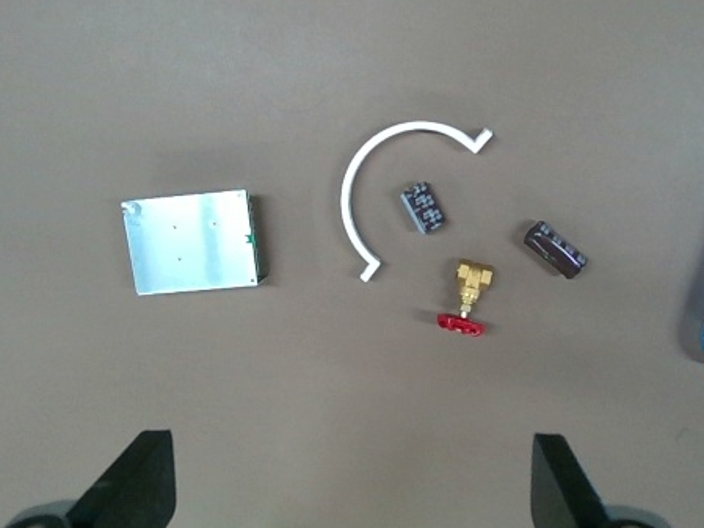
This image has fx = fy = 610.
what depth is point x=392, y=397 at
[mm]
678 millimeters
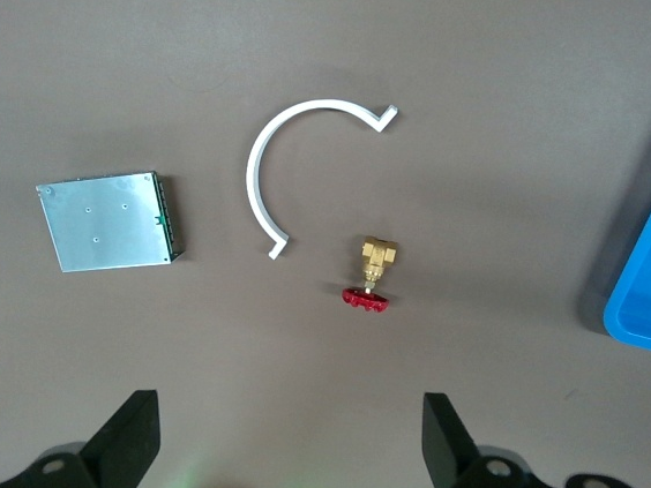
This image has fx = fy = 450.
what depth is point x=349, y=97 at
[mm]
450 millimeters
